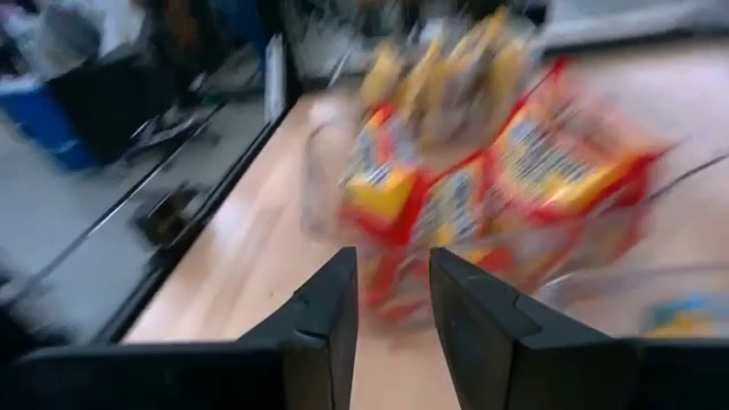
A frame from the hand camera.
- Which of point (400,121) or point (215,115) is the shorter distance from the camera?
(A) point (215,115)
(B) point (400,121)
- B
- Which of point (702,128) or point (447,321) is the shorter distance from the camera?
(A) point (447,321)
(B) point (702,128)
- A
- Which of point (455,211) or point (599,72) is the shorter distance from the camera?
(A) point (455,211)
(B) point (599,72)
- A
- Is point (469,297) less than 12 cm from the camera?
(A) Yes
(B) No
- A
- Next, the distance between point (447,321) and point (455,211).
(A) 4.4 cm
(B) 9.7 cm
(C) 21.2 cm
- C
- Next, the distance between point (400,121) and point (599,72).
(A) 75.4 cm
(B) 43.0 cm
- B
